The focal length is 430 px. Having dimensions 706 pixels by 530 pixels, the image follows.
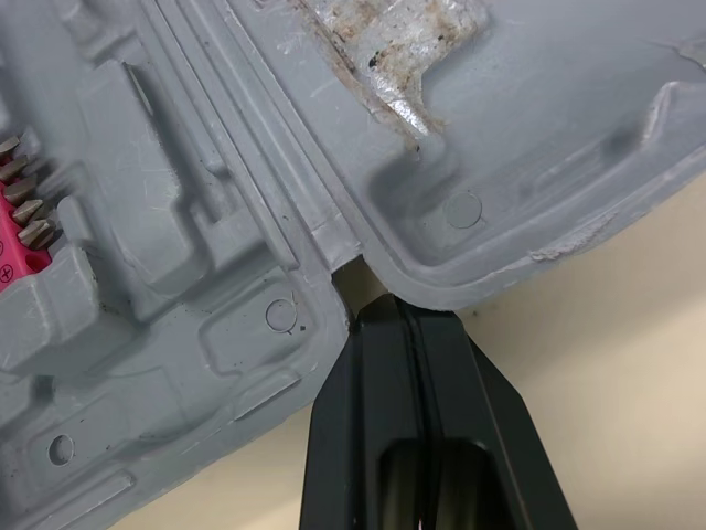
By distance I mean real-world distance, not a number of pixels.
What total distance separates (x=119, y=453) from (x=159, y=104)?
85 millimetres

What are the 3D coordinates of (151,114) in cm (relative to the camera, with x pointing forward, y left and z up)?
(10.3, 4.9, 3.6)

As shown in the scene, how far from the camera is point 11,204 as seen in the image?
0.112 m

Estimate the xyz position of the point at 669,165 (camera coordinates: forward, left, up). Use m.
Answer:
(0.067, -0.049, 0.016)

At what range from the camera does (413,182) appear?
0.088m

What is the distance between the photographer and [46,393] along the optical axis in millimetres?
111

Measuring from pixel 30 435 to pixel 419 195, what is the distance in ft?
0.381

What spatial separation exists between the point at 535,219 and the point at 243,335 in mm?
66

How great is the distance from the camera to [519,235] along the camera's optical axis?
2.98 inches

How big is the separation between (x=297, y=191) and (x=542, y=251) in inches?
1.85

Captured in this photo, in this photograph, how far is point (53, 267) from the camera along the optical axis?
0.329ft

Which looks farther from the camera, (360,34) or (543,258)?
(360,34)

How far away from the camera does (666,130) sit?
6.9cm

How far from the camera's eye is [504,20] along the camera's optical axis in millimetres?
90

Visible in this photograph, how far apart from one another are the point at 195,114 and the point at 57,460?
0.093m

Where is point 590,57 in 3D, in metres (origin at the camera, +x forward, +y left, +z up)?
(0.085, -0.046, 0.041)

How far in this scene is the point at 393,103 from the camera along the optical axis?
9.0 centimetres

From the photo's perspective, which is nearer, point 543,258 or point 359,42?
point 543,258

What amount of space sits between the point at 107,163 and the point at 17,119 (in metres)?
0.043

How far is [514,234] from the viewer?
76mm
